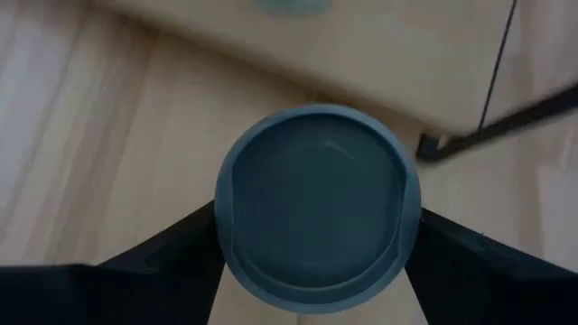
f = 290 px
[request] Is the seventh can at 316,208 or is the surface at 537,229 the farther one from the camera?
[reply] It's the surface at 537,229.
